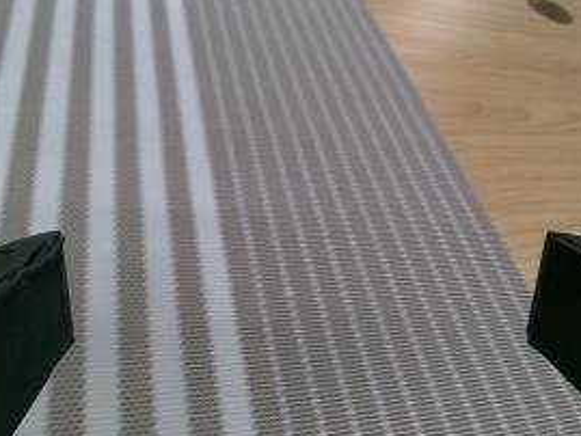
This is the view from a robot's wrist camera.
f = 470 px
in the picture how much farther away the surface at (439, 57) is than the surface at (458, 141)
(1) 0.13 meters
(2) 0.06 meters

2

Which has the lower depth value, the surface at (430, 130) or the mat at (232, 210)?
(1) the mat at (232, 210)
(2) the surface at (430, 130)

1

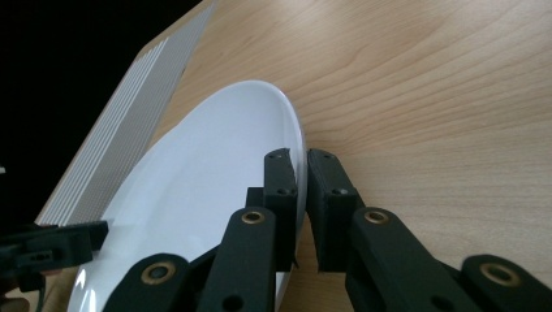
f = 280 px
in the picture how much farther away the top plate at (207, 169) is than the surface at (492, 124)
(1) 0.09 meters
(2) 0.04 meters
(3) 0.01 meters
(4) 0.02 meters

1

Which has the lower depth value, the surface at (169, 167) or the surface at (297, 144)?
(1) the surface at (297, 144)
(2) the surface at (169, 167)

1

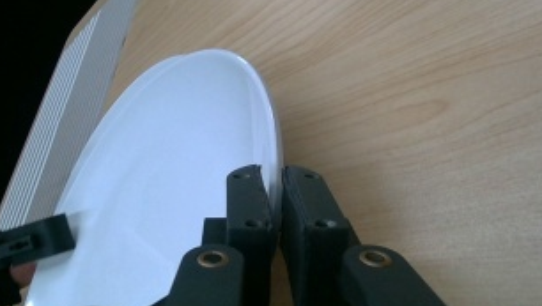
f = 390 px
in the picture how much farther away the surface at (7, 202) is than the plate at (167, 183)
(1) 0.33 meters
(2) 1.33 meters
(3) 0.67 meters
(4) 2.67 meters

1

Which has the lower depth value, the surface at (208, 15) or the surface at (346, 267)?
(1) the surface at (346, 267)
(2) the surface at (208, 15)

1

